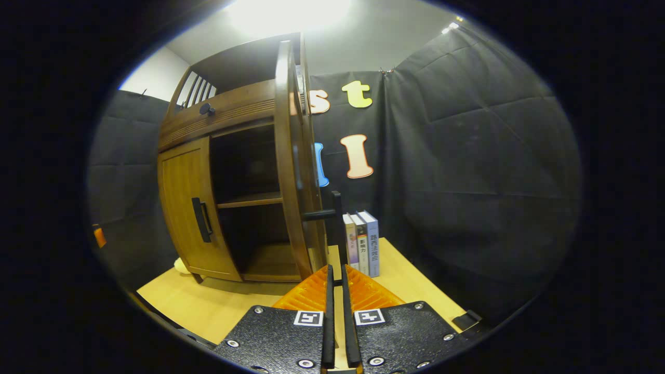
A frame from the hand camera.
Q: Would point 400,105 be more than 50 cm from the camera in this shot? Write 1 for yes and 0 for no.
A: 1
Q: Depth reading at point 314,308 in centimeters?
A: 6.6
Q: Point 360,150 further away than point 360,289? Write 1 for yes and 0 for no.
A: 1
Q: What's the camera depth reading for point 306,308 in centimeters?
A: 6.5
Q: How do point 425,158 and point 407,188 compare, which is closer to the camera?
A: point 425,158
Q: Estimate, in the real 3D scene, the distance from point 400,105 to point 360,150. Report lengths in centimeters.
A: 39.4
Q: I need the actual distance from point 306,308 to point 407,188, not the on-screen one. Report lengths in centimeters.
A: 83.5
